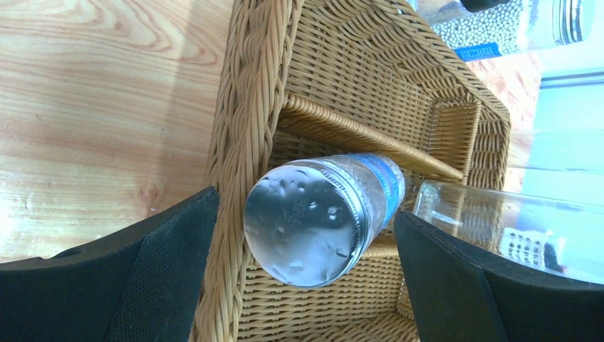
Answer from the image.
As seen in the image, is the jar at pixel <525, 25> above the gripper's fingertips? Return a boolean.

true

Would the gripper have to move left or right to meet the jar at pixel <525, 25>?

right

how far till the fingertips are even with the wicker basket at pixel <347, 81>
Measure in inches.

6.2

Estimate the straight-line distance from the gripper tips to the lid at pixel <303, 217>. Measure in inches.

0.7

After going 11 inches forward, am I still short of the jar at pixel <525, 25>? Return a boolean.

false

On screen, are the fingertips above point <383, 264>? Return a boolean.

true

